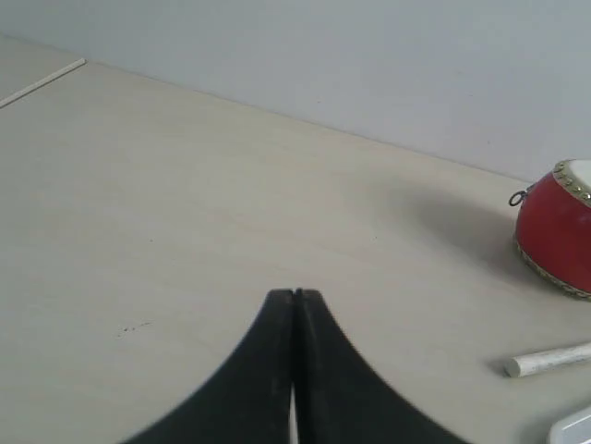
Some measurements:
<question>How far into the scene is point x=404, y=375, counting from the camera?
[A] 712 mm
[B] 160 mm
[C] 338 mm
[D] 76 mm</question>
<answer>C</answer>
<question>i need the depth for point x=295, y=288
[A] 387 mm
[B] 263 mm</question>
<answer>A</answer>
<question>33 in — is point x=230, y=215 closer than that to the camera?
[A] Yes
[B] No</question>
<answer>A</answer>
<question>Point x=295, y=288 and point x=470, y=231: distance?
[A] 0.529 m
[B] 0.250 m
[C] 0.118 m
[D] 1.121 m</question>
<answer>B</answer>
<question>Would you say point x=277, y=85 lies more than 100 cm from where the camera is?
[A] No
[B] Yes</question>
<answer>A</answer>
